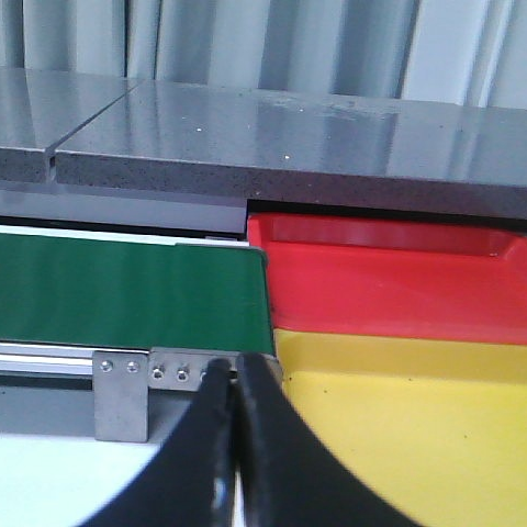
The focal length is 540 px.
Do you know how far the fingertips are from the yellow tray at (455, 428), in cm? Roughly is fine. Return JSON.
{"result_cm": 31}
